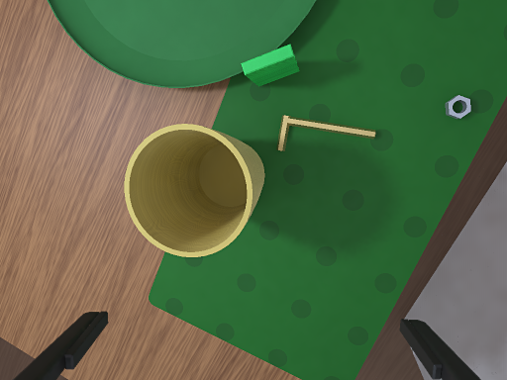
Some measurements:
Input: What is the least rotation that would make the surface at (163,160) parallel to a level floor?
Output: 85°
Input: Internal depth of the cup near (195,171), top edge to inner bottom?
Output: 0.110 meters
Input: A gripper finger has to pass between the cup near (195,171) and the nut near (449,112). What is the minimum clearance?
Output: 0.156 meters
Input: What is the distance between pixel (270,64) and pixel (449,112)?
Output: 0.150 meters
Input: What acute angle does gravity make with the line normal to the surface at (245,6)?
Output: 0°
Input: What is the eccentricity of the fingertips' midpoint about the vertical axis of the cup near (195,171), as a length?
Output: 0.068 meters
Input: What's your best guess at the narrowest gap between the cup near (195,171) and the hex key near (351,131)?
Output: 0.016 meters
